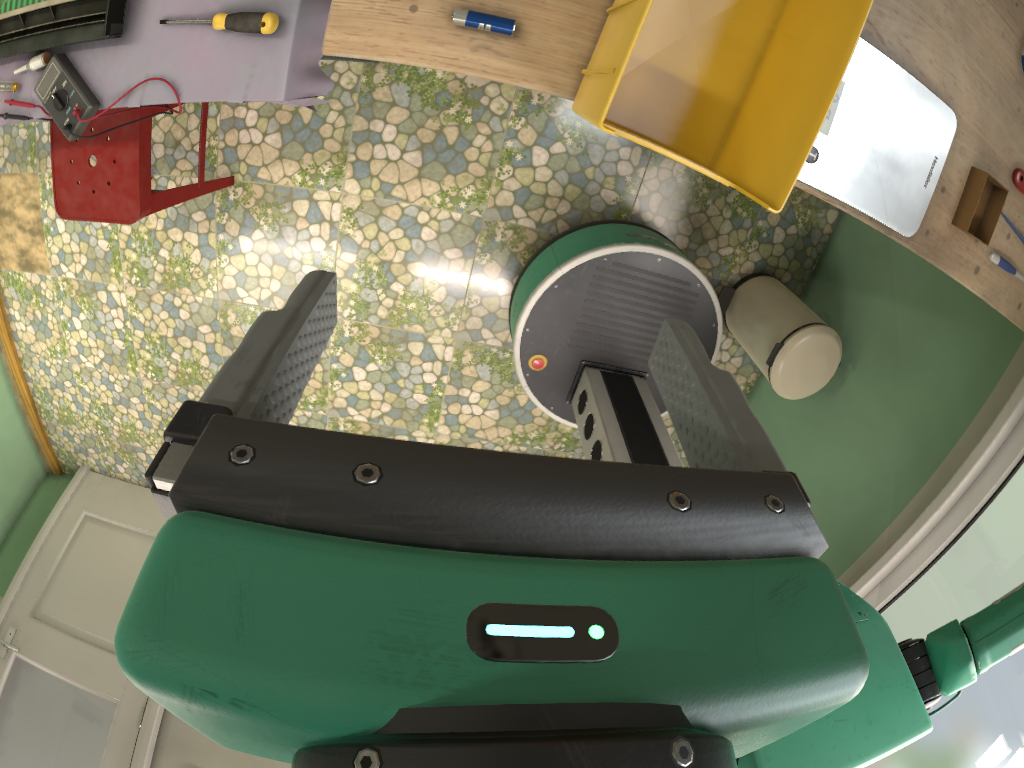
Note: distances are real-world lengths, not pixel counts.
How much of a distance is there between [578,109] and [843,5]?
9.24 inches

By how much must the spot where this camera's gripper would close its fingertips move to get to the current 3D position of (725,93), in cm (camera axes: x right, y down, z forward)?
(19.3, -23.6, 19.3)

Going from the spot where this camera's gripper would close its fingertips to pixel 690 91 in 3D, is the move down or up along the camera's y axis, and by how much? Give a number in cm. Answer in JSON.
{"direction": "up", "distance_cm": 23.2}

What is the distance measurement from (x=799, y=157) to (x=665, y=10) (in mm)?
171

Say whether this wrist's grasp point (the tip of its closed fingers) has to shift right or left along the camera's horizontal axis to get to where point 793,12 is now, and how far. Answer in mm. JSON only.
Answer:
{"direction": "right", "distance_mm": 244}

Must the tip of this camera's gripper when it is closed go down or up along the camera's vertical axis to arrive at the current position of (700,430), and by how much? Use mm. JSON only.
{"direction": "down", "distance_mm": 35}

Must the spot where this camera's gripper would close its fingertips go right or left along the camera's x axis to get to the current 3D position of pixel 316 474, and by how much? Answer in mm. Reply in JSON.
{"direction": "left", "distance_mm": 26}

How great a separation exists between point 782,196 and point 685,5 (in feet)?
0.623

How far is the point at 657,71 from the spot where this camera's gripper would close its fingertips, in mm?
330

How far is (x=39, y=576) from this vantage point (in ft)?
4.224

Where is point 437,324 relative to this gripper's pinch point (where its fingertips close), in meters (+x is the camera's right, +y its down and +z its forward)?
(-0.225, -0.161, 1.331)

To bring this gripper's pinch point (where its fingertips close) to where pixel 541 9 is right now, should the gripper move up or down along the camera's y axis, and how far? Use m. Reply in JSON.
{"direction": "up", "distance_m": 0.281}

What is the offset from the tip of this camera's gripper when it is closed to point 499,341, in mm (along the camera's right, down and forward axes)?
(-36, -111, 1379)

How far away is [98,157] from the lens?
70.0 centimetres

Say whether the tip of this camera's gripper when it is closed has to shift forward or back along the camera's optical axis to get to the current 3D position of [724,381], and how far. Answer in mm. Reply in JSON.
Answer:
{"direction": "back", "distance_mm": 28}

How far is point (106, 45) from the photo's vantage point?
0.370 metres

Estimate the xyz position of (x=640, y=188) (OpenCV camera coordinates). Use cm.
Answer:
(36.0, -54.7, 127.3)

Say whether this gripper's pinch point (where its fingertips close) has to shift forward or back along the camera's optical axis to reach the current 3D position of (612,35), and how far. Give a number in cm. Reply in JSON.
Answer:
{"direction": "forward", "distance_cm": 12.5}

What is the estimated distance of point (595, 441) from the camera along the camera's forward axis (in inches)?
43.51

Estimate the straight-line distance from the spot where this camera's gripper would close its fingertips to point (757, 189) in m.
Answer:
0.286
